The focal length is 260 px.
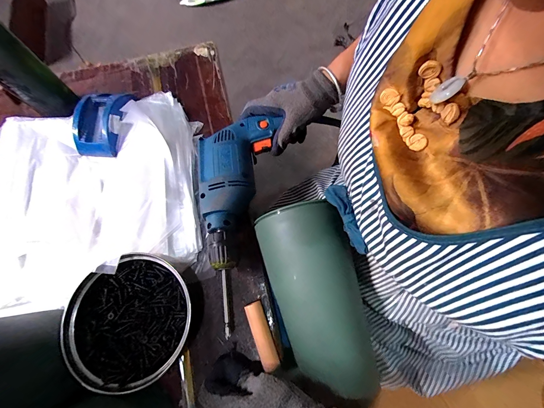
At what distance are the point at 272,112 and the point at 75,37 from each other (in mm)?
1684

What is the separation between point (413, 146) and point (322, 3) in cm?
196.0

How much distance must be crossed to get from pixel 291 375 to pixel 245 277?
136 millimetres

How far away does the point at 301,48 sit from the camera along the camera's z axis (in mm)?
1540

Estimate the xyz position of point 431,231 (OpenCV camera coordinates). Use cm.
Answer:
(10.4, 1.8, 16.8)

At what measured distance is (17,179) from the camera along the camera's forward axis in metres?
0.44

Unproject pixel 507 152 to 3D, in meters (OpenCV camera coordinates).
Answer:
(0.118, -0.026, 0.130)

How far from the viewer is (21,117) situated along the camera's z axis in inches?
17.89

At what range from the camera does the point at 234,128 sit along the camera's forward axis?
1.336 ft

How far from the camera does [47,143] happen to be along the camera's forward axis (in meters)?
0.45

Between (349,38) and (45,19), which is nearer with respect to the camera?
(349,38)

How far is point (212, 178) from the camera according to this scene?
1.203 ft

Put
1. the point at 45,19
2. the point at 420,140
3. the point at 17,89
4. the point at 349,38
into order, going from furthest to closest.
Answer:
the point at 45,19 > the point at 349,38 > the point at 17,89 > the point at 420,140

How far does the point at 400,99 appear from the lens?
18.5 centimetres

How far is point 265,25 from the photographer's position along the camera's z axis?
1591 millimetres

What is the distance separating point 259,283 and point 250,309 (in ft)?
0.16

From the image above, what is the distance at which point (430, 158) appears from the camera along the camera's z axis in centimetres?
18.0

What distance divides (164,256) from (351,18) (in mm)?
1930

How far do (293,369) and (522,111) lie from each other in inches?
13.33

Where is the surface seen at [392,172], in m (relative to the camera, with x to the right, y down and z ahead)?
(0.086, -0.022, 0.184)

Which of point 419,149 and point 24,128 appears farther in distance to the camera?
point 24,128

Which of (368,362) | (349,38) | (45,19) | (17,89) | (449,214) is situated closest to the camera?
(449,214)

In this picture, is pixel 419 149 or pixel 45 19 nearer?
pixel 419 149
